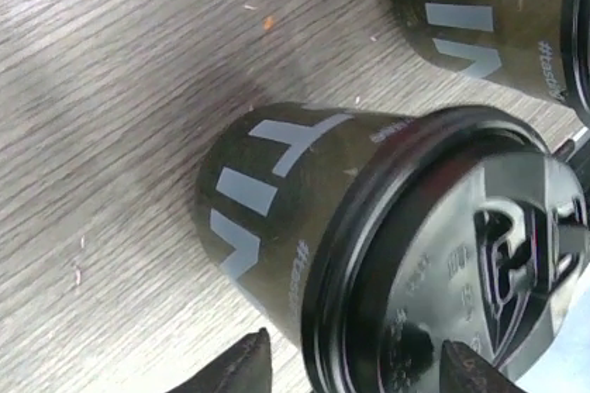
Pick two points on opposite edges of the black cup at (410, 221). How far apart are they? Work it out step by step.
True span ≈ 7.7 cm
Edge pixels: (277, 326), (528, 128)
Apparent span = √((528 - 277)² + (326 - 128)²) = 320 px
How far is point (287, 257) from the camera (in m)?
0.146
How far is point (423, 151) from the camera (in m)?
0.129
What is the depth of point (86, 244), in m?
0.185
